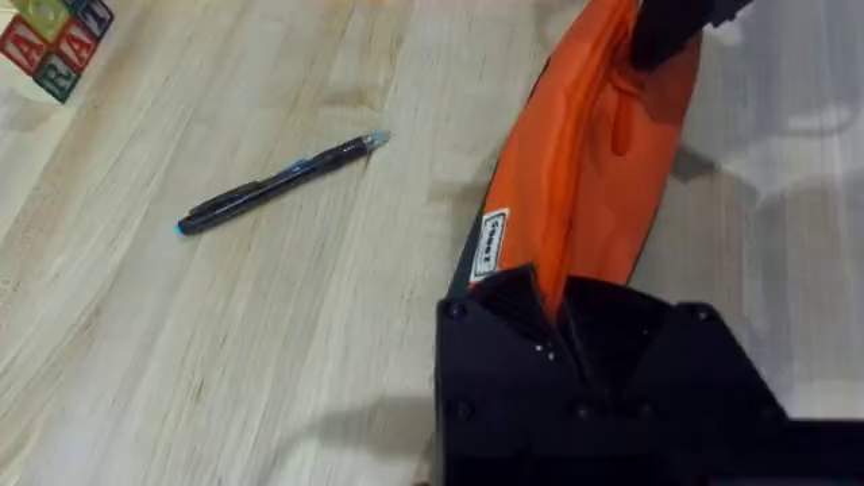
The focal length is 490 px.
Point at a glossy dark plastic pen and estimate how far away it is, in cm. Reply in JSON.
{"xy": [247, 196], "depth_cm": 31.2}
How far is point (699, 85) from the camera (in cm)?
32.3
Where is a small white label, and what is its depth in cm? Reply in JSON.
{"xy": [483, 250], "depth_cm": 22.9}
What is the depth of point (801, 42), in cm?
33.0
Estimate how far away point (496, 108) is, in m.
0.33
